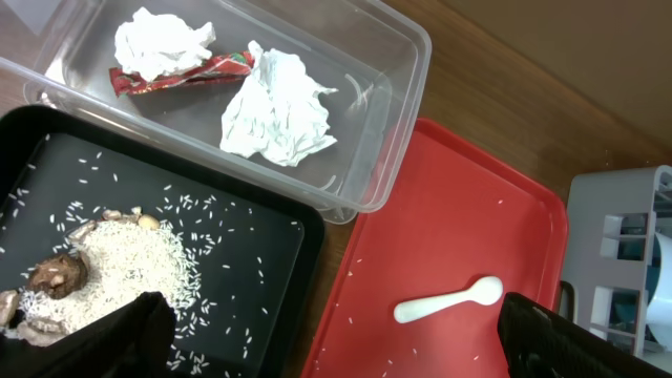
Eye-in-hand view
How much does the wrist need to advance for the fingertips to be even with the shallow black tray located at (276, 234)?
0.220 m.

Determine the axial distance between the fingertips and the white plastic spoon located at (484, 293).
0.245 m.

If I want the jaws centered on the small red snack wrapper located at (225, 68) vertically in the wrist view, how far up or down do I go?
0.034 m up.

How far past the fingertips, in the pointing direction, is the small red snack wrapper?
0.271 m.

In image terms, is the small red snack wrapper left of the end effector? (yes/no)
Yes.

Relative to my fingertips, how far to the side is the shallow black tray?
0.060 m left.

